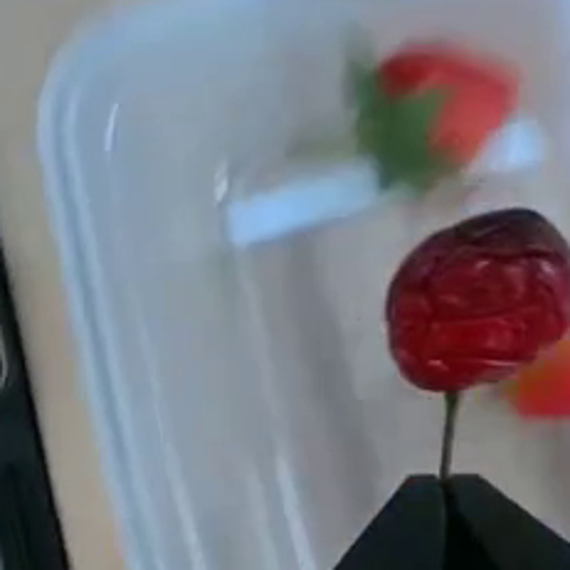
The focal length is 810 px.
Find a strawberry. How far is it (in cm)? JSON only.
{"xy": [440, 95], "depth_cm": 18.2}
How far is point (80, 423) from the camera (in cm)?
23.4
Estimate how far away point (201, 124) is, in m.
0.225
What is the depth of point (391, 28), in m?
0.213
